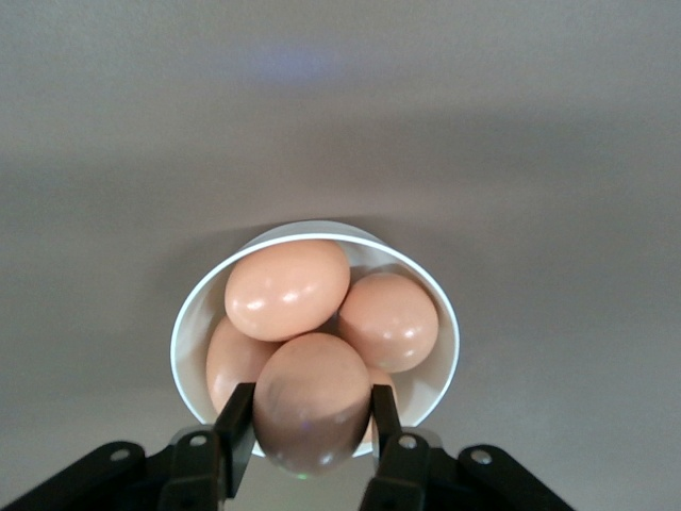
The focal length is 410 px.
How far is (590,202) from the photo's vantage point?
19.6 centimetres

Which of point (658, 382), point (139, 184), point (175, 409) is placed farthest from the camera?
point (658, 382)

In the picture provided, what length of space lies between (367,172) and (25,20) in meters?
0.138

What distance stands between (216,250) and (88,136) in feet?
0.226

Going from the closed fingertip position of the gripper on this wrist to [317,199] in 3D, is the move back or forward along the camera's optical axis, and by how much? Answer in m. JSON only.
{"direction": "forward", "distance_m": 0.021}

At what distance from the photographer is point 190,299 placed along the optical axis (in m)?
0.151

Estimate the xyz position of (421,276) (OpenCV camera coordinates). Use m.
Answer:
(0.031, 0.008, 0.165)

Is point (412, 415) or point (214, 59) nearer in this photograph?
point (214, 59)

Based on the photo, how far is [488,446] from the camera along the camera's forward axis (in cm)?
11.0

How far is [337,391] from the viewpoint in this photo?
141 millimetres

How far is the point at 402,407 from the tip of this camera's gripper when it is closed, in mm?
46

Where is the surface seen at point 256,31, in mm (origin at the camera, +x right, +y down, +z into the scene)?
(-33, -85, 155)

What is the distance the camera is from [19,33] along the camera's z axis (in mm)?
149

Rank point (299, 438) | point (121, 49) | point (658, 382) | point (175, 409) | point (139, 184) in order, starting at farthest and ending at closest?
1. point (658, 382)
2. point (175, 409)
3. point (139, 184)
4. point (121, 49)
5. point (299, 438)

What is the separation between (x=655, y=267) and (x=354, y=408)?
0.599 ft

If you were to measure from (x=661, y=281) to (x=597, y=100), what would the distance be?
11.0 centimetres

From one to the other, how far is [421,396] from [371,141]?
4.53 inches

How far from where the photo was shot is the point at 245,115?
6.58 inches

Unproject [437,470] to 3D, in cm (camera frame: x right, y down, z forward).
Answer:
(2.5, 5.7, 11.0)

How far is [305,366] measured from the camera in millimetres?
144

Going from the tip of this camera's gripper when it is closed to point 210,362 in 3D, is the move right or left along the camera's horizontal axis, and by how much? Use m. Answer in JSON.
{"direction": "left", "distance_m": 0.045}

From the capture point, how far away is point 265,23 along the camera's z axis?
0.505ft

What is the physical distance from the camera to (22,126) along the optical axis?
0.530 feet

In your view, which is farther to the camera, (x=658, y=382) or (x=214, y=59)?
(x=658, y=382)

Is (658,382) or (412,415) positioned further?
(658,382)

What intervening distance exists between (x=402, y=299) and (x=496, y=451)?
68 millimetres

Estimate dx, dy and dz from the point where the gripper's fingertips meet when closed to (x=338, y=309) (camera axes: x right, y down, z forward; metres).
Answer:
(0.009, -0.038, 0.011)
